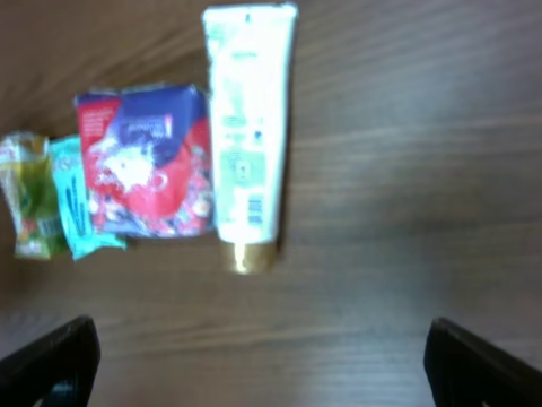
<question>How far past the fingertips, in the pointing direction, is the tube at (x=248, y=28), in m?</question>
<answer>Looks like 0.248 m.</answer>
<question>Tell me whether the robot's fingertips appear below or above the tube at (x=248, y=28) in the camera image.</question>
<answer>In the camera image, the robot's fingertips are below the tube at (x=248, y=28).</answer>
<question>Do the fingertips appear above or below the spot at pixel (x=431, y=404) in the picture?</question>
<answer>The fingertips appear above the spot at pixel (x=431, y=404) in the picture.</answer>
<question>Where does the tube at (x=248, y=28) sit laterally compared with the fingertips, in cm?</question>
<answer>1.0 cm to the left.</answer>
